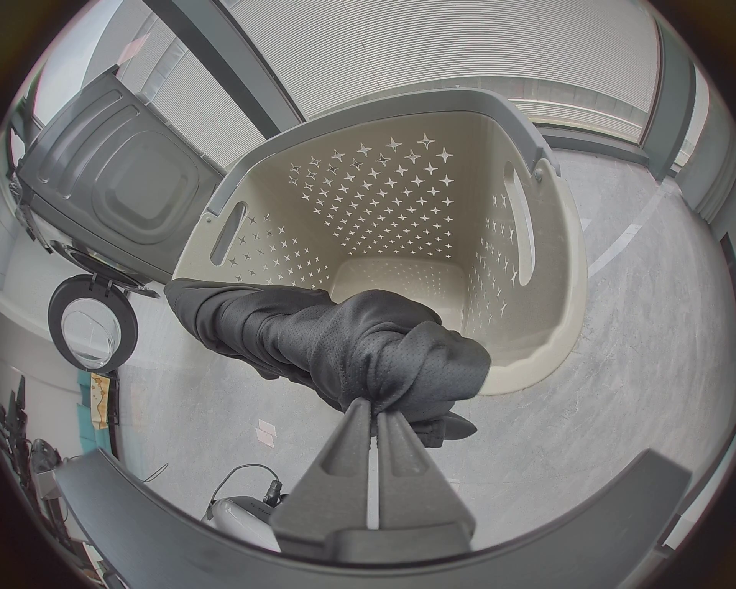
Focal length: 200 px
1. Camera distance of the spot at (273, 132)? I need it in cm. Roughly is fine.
48 centimetres
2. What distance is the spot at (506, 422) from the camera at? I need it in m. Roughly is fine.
0.29 metres
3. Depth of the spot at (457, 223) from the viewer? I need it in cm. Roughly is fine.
30 centimetres
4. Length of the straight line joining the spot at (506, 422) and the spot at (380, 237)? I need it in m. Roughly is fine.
0.46 metres
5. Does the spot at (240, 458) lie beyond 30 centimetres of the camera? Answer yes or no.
yes
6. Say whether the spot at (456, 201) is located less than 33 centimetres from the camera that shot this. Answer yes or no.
yes
